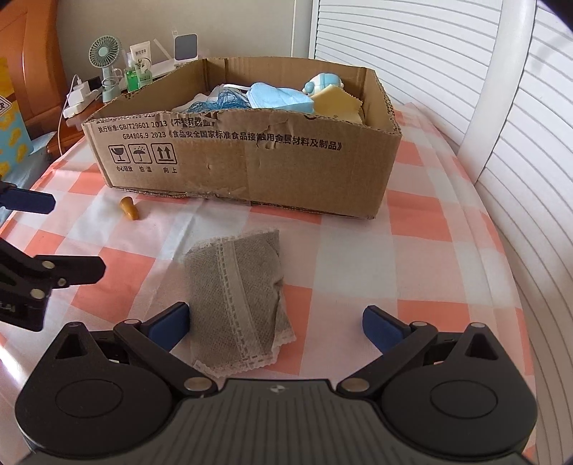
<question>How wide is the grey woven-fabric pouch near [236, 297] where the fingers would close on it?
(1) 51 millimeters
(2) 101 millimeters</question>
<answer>(1)</answer>
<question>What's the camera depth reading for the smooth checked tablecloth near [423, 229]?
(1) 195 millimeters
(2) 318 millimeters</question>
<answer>(1)</answer>
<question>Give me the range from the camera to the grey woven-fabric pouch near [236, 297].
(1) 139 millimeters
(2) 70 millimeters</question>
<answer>(1)</answer>
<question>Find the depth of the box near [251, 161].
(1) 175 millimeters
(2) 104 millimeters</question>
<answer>(1)</answer>
